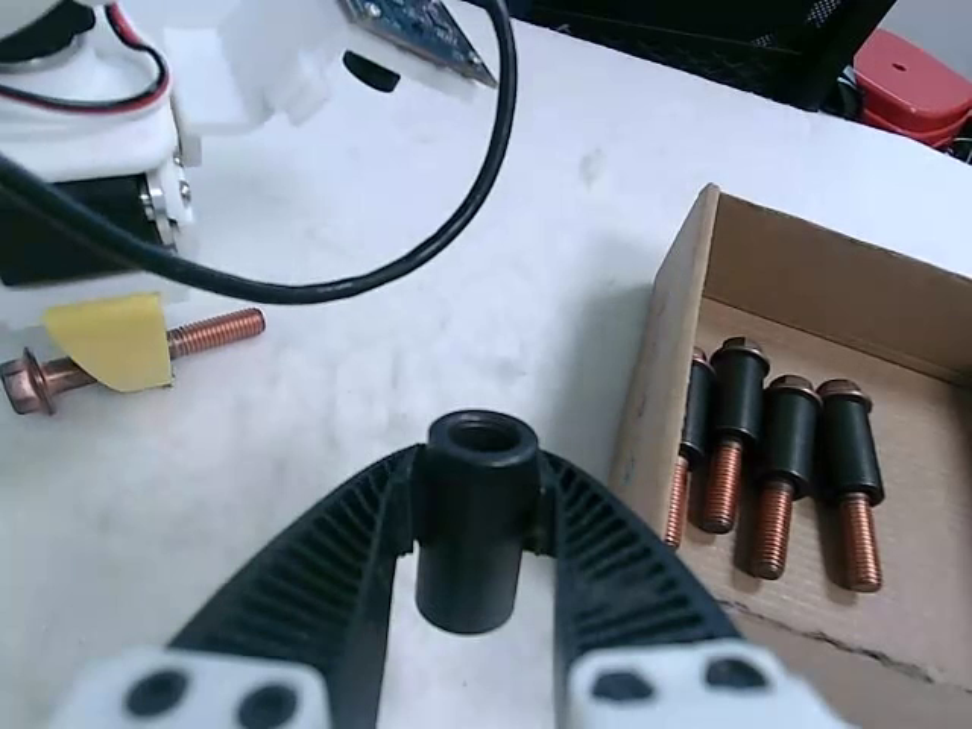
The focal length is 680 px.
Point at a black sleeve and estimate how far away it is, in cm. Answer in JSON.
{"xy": [474, 532], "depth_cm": 12.2}
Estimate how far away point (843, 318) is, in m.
0.274
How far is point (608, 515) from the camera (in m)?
0.112
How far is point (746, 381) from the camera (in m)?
0.236
